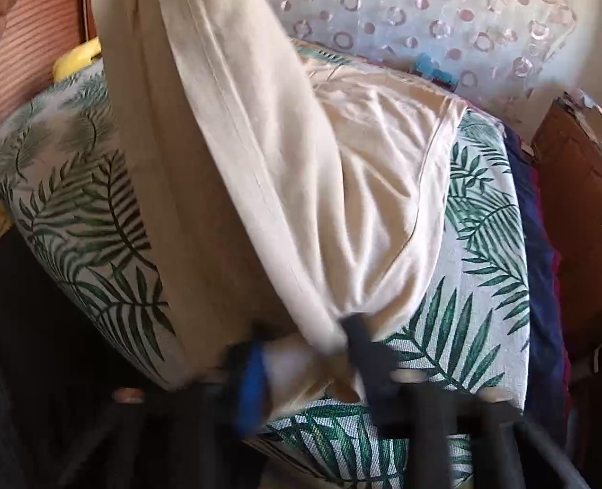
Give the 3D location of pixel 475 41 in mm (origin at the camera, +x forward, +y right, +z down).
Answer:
(1368, 1183, -1398)

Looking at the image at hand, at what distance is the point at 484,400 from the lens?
2.35 inches

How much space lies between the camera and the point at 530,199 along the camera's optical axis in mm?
860

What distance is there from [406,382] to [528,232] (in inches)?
38.99

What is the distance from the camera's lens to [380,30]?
1603 mm

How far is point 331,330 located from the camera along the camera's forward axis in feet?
0.323

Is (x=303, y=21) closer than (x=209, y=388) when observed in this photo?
No

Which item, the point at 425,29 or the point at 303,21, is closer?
the point at 425,29

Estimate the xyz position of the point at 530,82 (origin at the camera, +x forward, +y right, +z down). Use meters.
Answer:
(1.353, 1.619, -1.164)

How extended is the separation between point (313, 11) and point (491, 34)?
1.288m

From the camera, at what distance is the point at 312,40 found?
5.984ft

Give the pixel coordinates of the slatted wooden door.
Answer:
(29,19)

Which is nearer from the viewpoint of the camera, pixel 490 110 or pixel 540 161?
pixel 540 161

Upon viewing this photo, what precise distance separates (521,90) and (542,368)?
78.74 inches

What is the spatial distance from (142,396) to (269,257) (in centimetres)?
5.8

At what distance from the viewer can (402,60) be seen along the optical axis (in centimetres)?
171.5

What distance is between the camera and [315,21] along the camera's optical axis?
1697 millimetres

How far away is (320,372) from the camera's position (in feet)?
0.325
